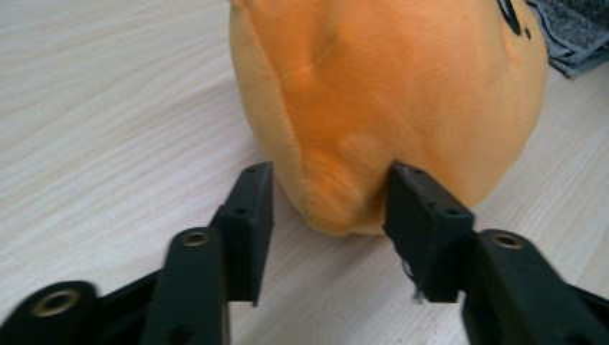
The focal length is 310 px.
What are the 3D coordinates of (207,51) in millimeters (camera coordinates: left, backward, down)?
(70, -224, -88)

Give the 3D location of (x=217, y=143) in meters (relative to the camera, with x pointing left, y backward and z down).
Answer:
(0.051, -0.183, -0.017)

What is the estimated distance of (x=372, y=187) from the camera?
99 millimetres

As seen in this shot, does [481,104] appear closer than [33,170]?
Yes

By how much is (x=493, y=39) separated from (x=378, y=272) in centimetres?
11.0

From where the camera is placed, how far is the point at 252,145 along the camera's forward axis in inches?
7.27

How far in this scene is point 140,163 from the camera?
0.169 meters

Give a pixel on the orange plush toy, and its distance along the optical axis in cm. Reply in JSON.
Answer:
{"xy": [387, 101], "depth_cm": 9.0}

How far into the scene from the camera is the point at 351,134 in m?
0.093

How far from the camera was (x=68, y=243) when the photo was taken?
14.2 cm

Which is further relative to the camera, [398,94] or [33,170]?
[33,170]

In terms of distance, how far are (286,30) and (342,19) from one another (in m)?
0.017

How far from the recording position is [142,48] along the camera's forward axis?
0.217m

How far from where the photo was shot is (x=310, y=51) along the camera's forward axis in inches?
3.63

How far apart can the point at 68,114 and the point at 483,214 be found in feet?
0.814

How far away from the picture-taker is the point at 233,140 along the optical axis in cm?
18.5

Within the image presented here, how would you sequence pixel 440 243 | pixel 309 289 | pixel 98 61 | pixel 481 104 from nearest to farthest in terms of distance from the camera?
pixel 440 243 → pixel 481 104 → pixel 309 289 → pixel 98 61
